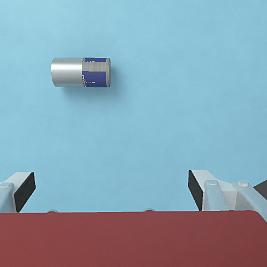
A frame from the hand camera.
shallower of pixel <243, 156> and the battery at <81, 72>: the battery at <81, 72>
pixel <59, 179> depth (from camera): 27.4cm
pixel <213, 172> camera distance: 27.2cm
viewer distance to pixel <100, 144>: 26.7cm
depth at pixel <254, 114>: 26.1cm
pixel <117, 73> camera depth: 25.3cm
